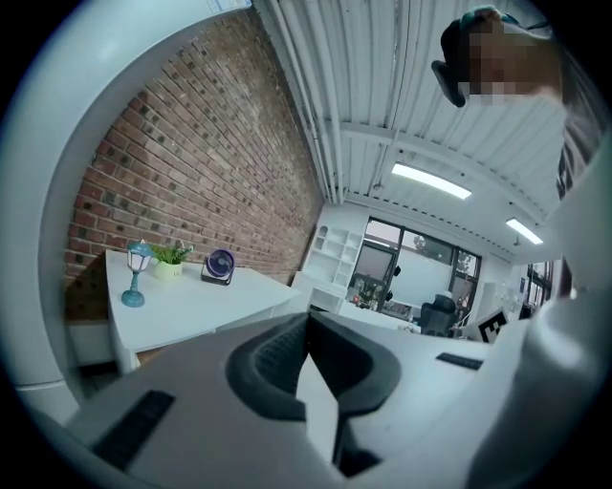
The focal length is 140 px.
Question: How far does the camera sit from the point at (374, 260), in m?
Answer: around 3.28 metres

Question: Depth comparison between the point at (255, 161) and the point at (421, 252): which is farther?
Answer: the point at (421, 252)

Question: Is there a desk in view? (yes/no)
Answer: yes

